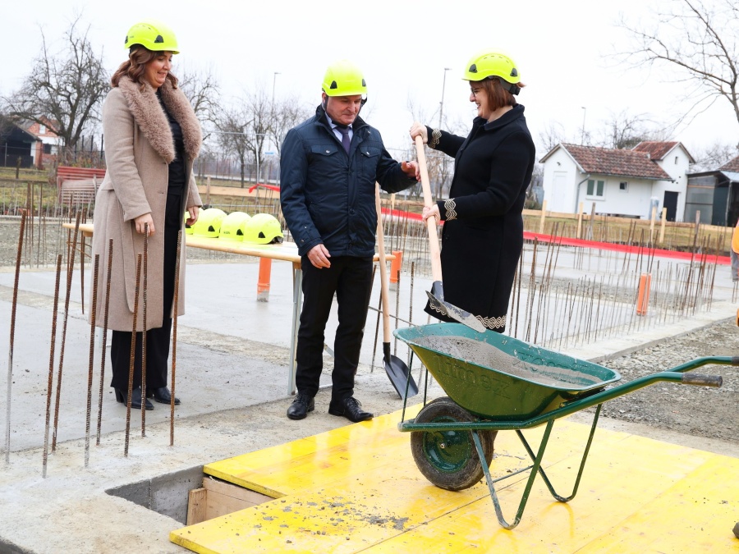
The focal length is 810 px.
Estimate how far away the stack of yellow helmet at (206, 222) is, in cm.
639.1
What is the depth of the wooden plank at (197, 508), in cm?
307.2
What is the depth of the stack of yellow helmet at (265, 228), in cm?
593.8
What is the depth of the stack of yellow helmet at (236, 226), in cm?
610.2
